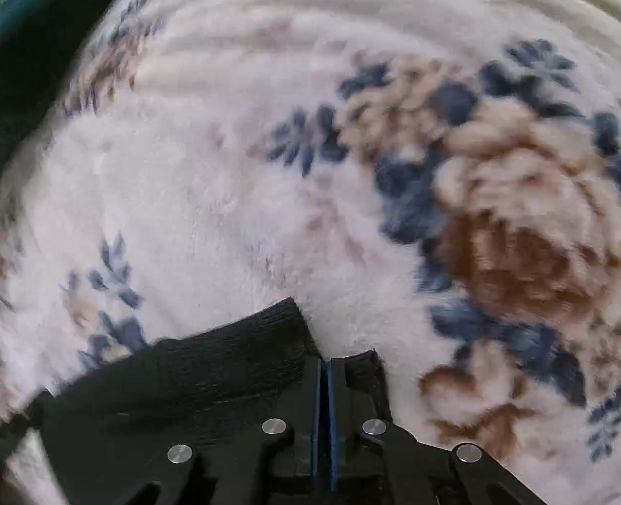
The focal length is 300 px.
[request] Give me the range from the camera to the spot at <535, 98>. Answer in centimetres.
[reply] 9.9 cm
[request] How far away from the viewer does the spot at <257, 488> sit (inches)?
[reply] 1.9 in
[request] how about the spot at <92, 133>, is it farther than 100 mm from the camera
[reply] yes
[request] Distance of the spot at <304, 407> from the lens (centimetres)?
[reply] 7.8 cm
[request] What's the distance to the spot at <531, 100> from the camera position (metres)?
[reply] 0.100 m
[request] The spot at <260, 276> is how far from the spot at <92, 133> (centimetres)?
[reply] 19.6 cm
